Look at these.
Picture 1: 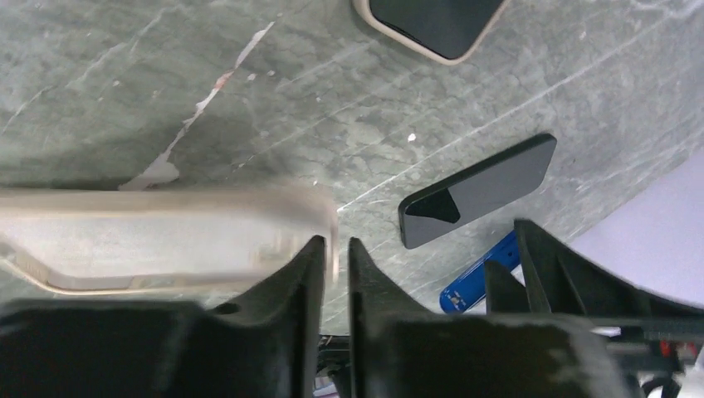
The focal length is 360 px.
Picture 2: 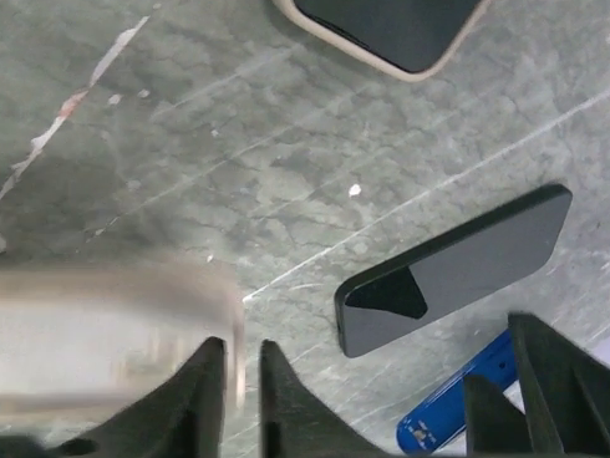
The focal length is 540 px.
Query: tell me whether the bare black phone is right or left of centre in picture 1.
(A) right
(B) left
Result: (A) right
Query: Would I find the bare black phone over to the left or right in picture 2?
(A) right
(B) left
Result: (A) right
